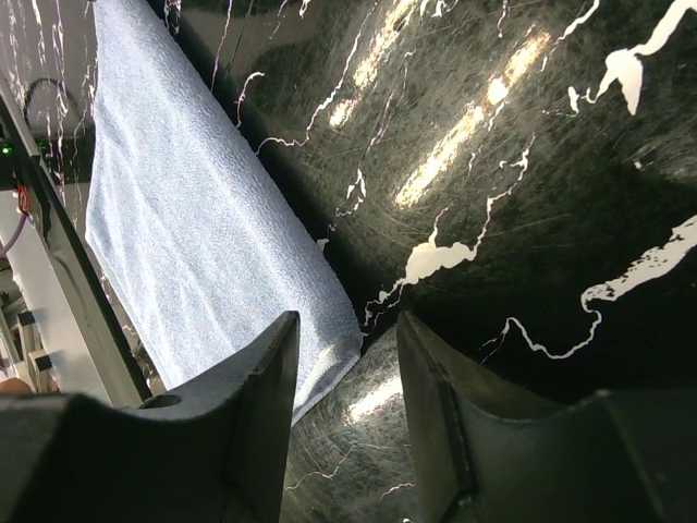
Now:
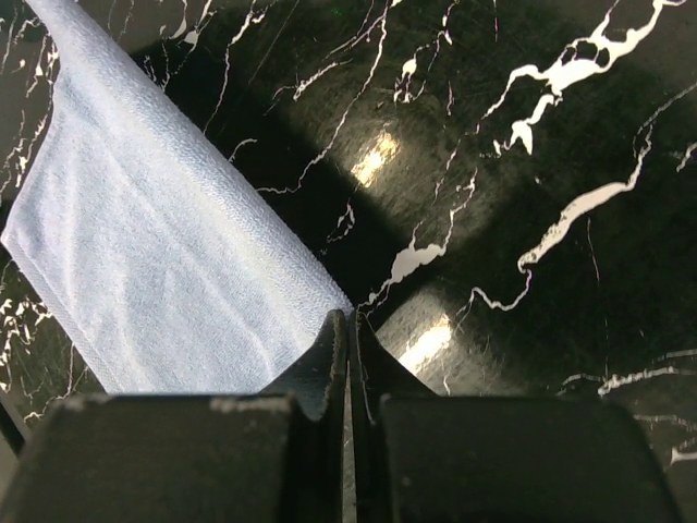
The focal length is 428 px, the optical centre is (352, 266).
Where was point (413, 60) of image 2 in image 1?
out of view
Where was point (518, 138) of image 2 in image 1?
[615, 83]
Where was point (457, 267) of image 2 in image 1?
[491, 281]
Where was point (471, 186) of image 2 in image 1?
[522, 163]
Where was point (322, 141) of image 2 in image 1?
[331, 77]
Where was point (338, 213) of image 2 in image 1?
[347, 180]
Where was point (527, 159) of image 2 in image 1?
[626, 123]
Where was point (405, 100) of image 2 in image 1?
[436, 13]
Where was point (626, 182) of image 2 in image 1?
out of view
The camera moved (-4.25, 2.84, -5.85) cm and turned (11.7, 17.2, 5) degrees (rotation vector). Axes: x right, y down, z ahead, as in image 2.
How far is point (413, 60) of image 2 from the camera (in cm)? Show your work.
Match in image 1: out of view, so can't triangulate
Estimated depth ≈ 18.4 cm
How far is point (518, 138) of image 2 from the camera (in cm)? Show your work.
Match in image 1: (615, 83)
Lens distortion: small
Without the rotation = (615, 83) rotated by (-11.7, -17.2, -5) degrees = (441, 181)
Disparity in x = 441 - 518 = -77 px
Pixels from centre = 441 - 352 = 89 px
Depth = (focal length · move right - pixels from centre · move ahead) / disparity = (428 · (-4.25) - 89 · (-5.85)) / (-77) = (-1819 - (-520.65)) / (-77) = -1298.35 / (-77) = 16.9 cm
